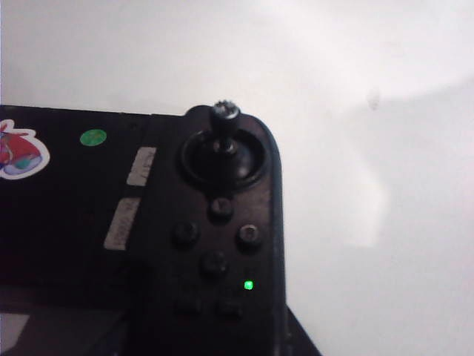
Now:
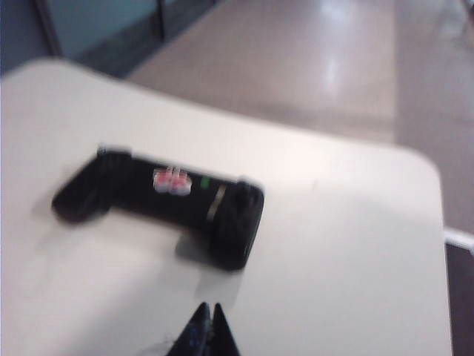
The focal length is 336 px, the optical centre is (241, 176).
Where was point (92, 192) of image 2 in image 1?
out of view
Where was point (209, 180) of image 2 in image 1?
[107, 123]
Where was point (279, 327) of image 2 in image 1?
out of view
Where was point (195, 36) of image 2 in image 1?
out of view
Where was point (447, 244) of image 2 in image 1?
out of view
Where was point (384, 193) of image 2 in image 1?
out of view
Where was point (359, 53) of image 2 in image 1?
out of view
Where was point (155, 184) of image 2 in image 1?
out of view
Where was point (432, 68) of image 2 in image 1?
out of view
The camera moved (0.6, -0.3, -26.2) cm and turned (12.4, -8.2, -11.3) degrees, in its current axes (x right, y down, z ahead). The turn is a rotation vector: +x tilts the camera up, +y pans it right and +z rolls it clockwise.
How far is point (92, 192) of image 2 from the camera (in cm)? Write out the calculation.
Same point in image 1: out of view, so can't triangulate
Estimated depth: about 37.0 cm
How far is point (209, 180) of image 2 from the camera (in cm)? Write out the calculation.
Same point in image 1: (107, 123)
Lens distortion: small
Without the rotation = (107, 123) rotated by (-12.4, 8.2, 11.3) degrees = (167, 177)
Shift in x = 167 - 209 = -42 px
Pixels from centre = 167 - 241 = -74 px
Depth = (focal length * move right - pixels from centre * move ahead) / shift = (336 * 0.6 - (-74) * (-26.2)) / (-42) = (201.6 - 1938.8) / (-42) = -1737.2 / (-42) = 41.4 cm
